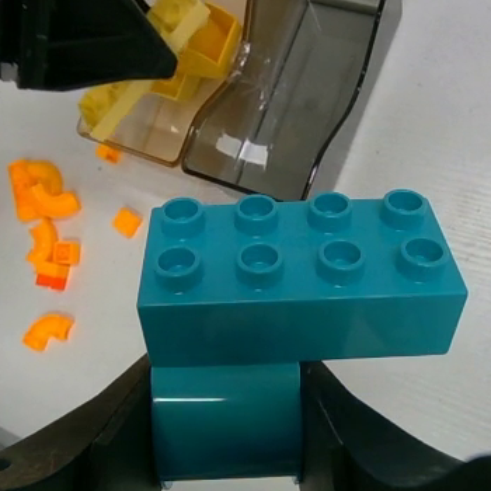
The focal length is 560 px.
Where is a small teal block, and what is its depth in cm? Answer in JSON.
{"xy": [257, 279], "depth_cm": 11.0}
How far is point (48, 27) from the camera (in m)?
0.23
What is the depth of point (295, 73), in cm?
38.1
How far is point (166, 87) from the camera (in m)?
0.38
